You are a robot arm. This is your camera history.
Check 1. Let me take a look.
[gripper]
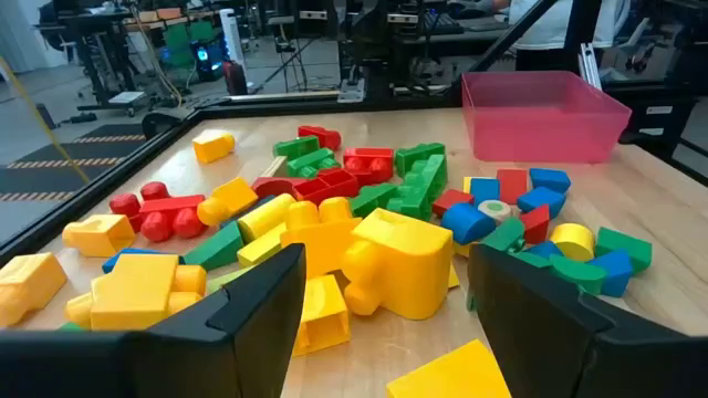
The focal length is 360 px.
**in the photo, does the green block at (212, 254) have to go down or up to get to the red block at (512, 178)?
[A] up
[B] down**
[A] up

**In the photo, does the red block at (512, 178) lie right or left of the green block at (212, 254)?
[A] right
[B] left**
[A] right

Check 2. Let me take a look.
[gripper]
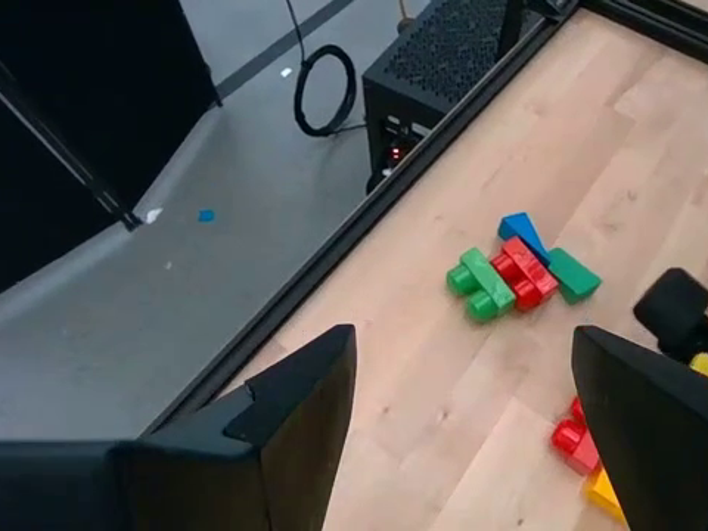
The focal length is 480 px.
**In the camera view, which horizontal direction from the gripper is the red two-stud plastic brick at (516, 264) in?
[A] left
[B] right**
[B] right

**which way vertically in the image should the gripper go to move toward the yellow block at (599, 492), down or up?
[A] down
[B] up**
[A] down

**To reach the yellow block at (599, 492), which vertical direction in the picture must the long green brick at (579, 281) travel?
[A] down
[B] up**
[A] down

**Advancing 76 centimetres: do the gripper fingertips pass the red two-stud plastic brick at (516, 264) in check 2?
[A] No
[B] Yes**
[B] Yes

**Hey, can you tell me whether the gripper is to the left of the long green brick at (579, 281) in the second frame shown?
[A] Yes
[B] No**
[A] Yes

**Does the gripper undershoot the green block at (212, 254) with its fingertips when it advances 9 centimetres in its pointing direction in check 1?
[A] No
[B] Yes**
[B] Yes

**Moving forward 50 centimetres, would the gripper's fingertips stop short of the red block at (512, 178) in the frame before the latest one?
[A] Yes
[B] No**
[B] No

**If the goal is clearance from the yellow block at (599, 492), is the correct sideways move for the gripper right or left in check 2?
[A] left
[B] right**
[A] left

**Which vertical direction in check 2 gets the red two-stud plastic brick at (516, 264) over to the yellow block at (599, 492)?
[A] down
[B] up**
[A] down

